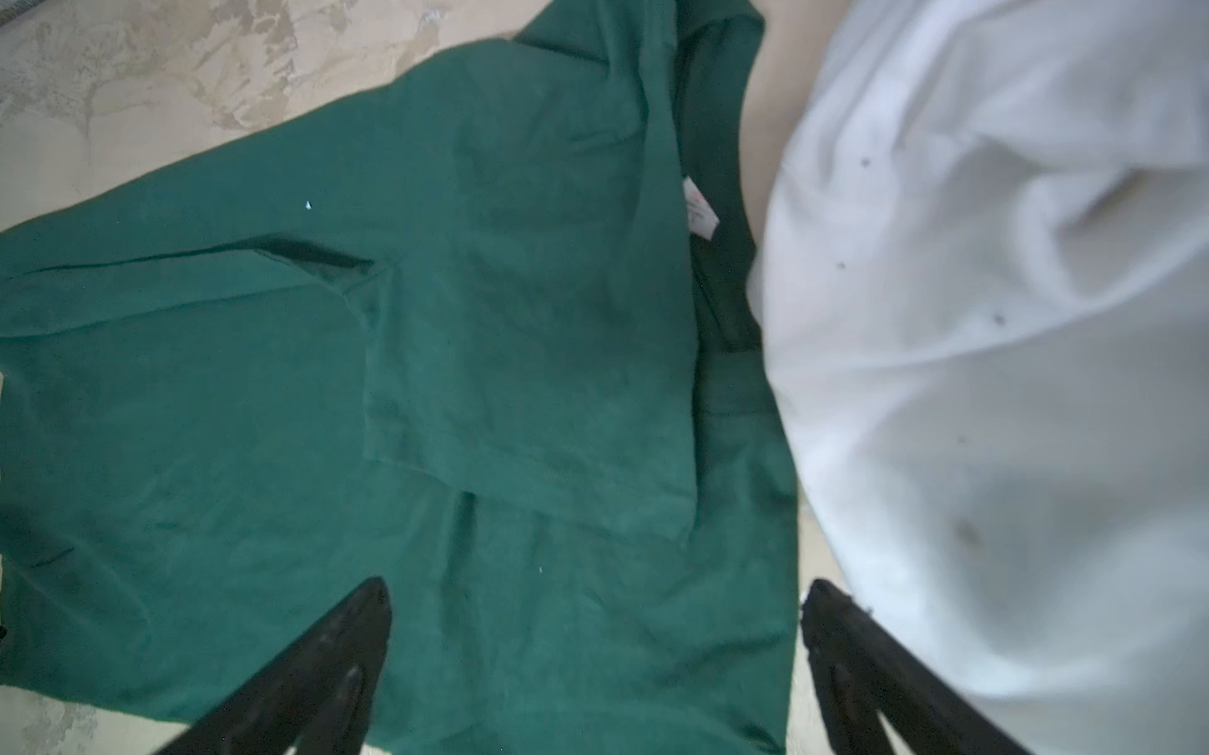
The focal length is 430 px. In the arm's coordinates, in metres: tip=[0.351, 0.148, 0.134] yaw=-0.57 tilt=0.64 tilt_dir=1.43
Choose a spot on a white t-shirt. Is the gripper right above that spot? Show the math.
White t-shirt: pixel (982, 328)
Where the gripper would land: (662, 515)
Error right in the picture: about 0.095 m
Error up in the picture: about 0.062 m
Picture right, in the arm's axes = (cos(yaw), sin(yaw)) = (cos(-0.57), sin(-0.57)) = (0.842, -0.540)
Picture up, in the arm's axes = (-sin(yaw), cos(yaw)) = (0.540, 0.842)
Move = error right * picture right + error up * picture up = 0.095 * (0.842, -0.540) + 0.062 * (0.540, 0.842) = (0.113, 0.001) m
Goal = tip + move = (0.351, 0.148) + (0.113, 0.001) = (0.464, 0.149) m
Distance to move = sqrt(0.113^2 + 0.001^2) = 0.113 m
Lined up (within 0.02 m)? 0.113 >= 0.02, so no
